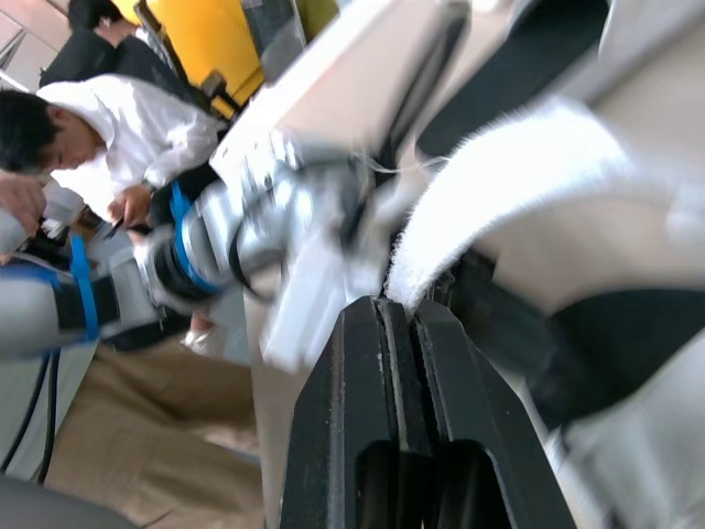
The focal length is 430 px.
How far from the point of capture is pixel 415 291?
0.080 m

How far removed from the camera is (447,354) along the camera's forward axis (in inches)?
2.66

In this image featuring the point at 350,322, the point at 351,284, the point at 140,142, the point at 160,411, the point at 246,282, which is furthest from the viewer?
the point at 140,142

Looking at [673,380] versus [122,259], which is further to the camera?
[122,259]

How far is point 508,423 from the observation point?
60 millimetres

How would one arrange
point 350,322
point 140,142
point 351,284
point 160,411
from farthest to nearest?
point 140,142, point 160,411, point 351,284, point 350,322

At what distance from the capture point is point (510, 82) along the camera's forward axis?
264mm

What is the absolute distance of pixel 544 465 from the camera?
2.26 inches

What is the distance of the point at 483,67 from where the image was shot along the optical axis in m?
0.288

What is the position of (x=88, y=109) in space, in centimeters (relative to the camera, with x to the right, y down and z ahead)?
(-67.9, -40.3, 109.5)

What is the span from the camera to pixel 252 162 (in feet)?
0.782

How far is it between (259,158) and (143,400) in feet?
2.217

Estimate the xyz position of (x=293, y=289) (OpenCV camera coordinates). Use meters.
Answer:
(-0.018, 0.006, 0.127)

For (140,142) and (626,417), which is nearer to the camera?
(626,417)

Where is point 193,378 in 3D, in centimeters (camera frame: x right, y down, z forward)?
(-31.0, 21.5, 83.2)

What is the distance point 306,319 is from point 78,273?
247 mm

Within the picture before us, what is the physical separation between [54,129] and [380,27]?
0.882 metres

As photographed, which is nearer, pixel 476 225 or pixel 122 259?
pixel 476 225

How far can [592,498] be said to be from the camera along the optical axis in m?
0.159

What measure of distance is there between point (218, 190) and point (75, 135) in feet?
3.316

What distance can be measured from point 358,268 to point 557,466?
11.9 cm

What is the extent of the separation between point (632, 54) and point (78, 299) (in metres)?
0.375

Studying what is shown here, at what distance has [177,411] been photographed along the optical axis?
2.676ft
